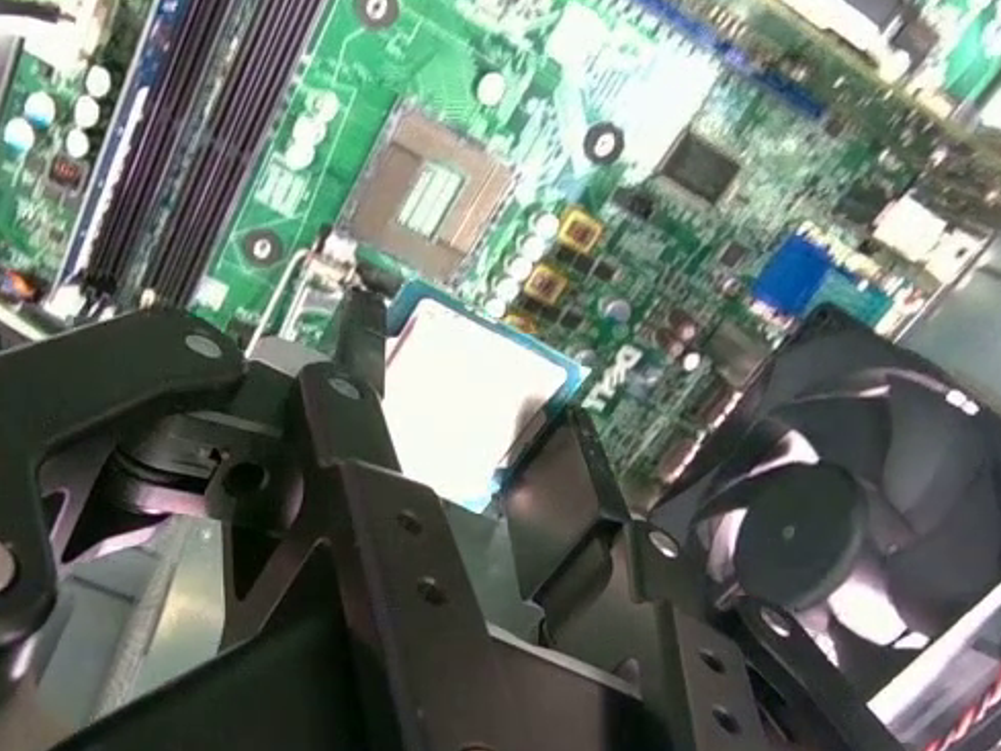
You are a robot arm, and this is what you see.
Q: Looking at the gripper camera image, is the socket narrower than 1.6 cm?
a) Yes b) No
A: b
Q: To reach the cpu, does the black fan need to go left or right, judging by the image?
a) right b) left
A: b
Q: From the camera's point of view, does the cpu need to move closer or farther to get to the socket?
a) closer b) farther
A: b
Q: To place the socket at the black fan, which direction across the image would it travel, left or right?
a) right b) left
A: a
Q: quick one: in the image, would the socket go down or up to get to the cpu?
a) up b) down
A: b
Q: In this photo, which way must the black fan travel vertically to reach the cpu: up or down?
a) up b) down
A: a
